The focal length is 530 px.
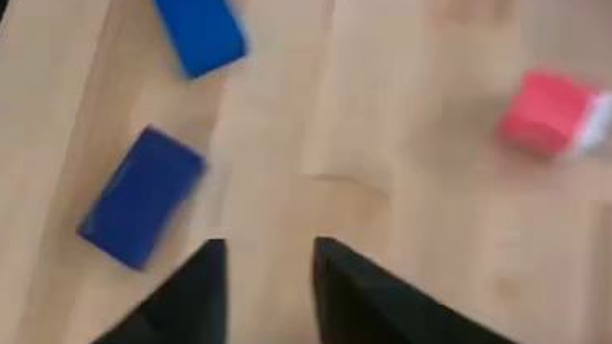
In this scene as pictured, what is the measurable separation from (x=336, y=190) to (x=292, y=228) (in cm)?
2.8

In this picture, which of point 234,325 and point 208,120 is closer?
point 234,325

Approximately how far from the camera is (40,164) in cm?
26.3

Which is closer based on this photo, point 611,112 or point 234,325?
point 234,325

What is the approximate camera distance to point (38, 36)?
28.5cm

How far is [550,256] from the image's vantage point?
0.813 ft

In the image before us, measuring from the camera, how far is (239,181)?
260 millimetres

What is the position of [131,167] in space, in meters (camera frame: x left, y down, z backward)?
(0.084, -0.002, -0.247)

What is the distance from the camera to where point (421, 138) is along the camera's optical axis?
26.5 centimetres

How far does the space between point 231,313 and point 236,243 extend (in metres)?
0.032

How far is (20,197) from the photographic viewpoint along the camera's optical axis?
258 mm

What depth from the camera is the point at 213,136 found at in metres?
0.267

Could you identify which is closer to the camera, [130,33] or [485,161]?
[485,161]

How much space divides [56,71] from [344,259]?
0.244 meters

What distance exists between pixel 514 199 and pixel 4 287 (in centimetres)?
24.6

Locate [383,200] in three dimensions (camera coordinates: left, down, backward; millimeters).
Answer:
(-35, 13, -256)

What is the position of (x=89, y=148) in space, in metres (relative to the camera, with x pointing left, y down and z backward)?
(0.113, -0.012, -0.266)

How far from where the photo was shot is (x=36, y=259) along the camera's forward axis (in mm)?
249

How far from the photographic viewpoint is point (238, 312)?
242mm

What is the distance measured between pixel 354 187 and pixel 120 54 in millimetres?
145

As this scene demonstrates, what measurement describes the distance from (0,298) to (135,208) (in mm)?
84
